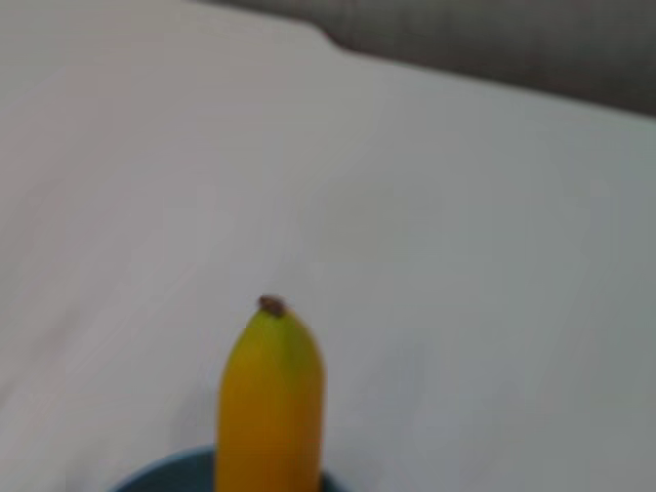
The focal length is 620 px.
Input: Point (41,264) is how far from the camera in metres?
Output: 0.443 m
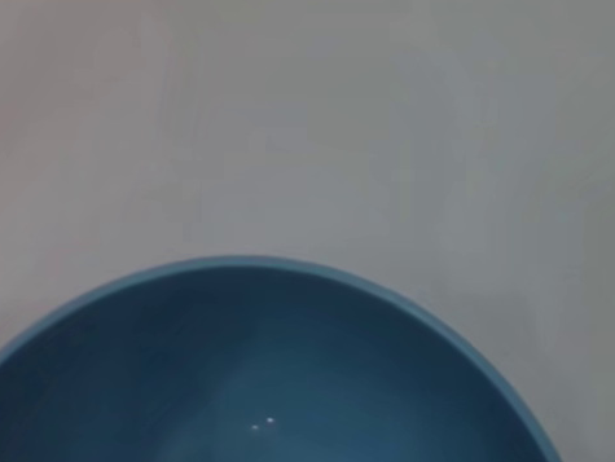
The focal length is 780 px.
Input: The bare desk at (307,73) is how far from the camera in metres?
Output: 0.297 m
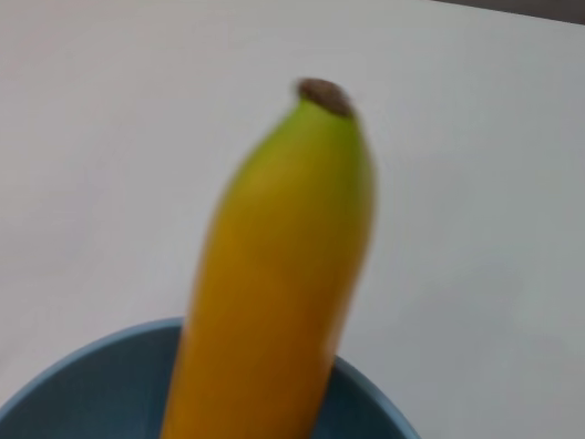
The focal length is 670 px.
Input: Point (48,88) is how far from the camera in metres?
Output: 0.519 m
